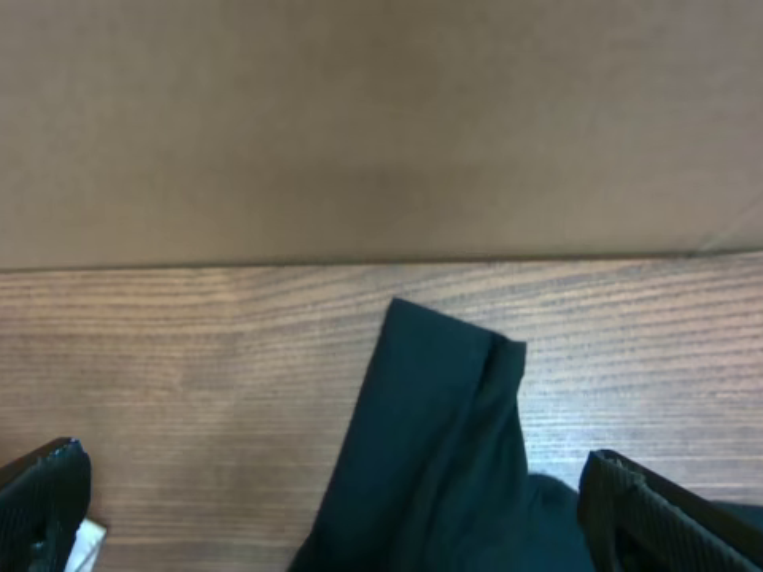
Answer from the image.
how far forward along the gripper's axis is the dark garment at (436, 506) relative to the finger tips 11.1 cm
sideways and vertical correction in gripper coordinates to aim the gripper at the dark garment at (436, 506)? 5.0 cm right / 13.8 cm down
